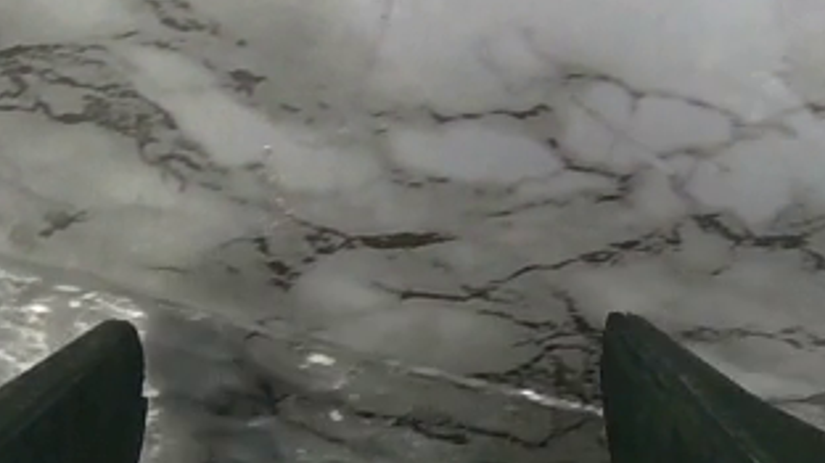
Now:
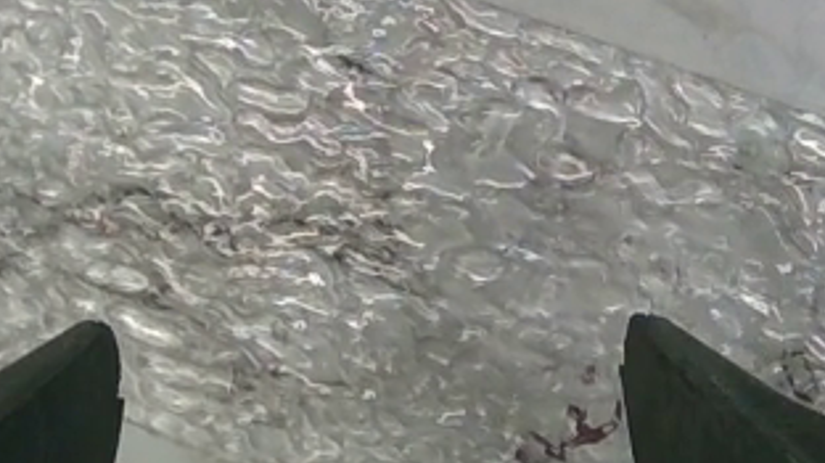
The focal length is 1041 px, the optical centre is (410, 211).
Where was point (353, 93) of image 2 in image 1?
out of view
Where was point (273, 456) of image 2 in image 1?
out of view
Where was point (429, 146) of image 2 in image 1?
out of view
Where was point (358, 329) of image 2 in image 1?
out of view
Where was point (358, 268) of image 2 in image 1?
out of view
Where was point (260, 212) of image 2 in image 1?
out of view
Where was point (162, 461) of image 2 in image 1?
out of view
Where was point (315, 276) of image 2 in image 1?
out of view
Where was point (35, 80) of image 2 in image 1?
out of view
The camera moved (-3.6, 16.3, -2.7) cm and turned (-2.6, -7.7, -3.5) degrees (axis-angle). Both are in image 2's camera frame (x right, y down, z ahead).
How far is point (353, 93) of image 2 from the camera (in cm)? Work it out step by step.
Same point in image 1: out of view, so can't triangulate
Depth ≈ 22.0 cm
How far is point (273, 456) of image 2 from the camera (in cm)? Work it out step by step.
Same point in image 1: out of view, so can't triangulate
Depth ≈ 23.9 cm
